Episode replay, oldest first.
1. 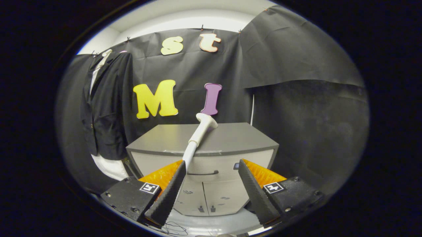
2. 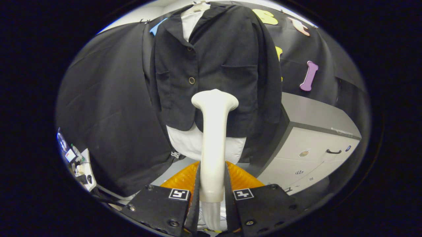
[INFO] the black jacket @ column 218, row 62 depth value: 24.5 cm
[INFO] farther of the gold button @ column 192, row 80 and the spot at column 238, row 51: The gold button @ column 192, row 80
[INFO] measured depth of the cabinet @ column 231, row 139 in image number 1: 34.1 cm
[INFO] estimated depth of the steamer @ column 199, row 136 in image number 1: 31.3 cm
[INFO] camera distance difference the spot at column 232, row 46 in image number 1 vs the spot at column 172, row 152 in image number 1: 43.3 cm
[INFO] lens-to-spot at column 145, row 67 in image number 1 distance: 63.2 cm
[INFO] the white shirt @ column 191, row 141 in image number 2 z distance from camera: 38.6 cm
